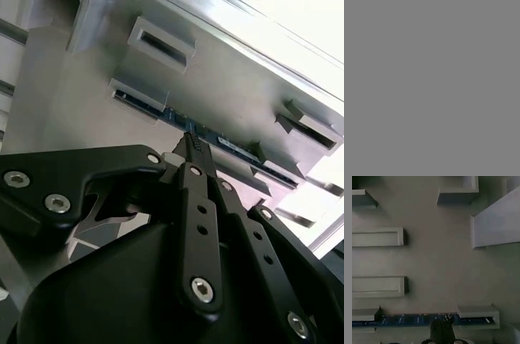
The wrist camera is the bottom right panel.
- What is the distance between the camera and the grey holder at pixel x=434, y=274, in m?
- 0.211 m.
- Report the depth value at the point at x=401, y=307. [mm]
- 210 mm.
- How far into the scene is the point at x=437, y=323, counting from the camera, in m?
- 0.163 m.
